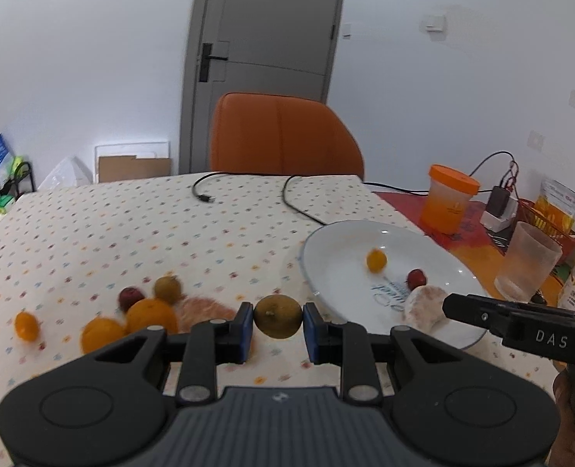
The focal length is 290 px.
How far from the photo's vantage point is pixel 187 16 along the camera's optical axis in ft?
3.895

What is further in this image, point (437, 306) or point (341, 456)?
point (437, 306)

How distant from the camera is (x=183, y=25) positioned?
120.9 cm

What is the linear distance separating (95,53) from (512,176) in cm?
188.6

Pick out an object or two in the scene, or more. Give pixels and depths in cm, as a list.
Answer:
- brownish-green round fruit [278,321]: 13.8 cm
- white plate [333,254]: 31.2 cm
- orange chair [283,138]: 72.6 cm
- small red fruit [416,279]: 29.0 cm
- small orange kumquat [376,260]: 31.4 cm

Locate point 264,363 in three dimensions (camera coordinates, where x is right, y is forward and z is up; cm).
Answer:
(-1.7, 20.1, -9.7)

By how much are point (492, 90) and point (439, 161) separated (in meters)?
0.365

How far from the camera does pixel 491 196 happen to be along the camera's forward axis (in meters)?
0.550

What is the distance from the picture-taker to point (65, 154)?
130.0 centimetres

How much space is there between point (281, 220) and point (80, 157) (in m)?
1.606

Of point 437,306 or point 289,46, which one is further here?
point 289,46

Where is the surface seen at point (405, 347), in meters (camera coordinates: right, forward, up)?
(0.038, 0.081, -0.036)

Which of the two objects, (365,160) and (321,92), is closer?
(365,160)

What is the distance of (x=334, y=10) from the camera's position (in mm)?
1402

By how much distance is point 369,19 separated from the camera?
1.198m

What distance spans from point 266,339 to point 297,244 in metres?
0.155

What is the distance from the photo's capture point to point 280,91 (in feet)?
5.233

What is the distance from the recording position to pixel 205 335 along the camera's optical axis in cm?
9.0
